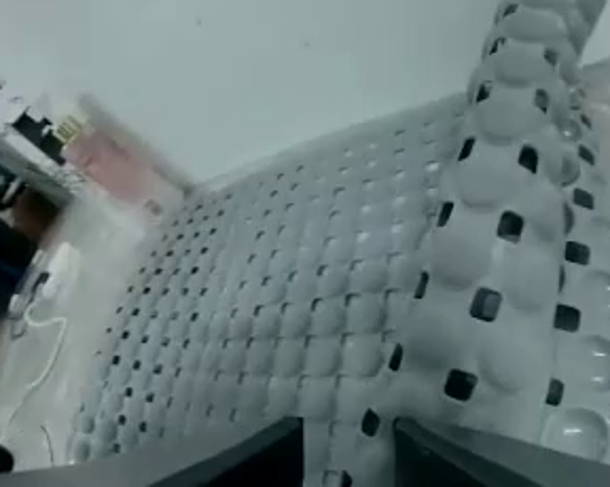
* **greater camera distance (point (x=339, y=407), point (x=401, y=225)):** point (x=401, y=225)
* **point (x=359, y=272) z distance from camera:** 21 cm
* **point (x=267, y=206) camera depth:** 33 cm
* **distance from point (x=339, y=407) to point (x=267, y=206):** 21 cm
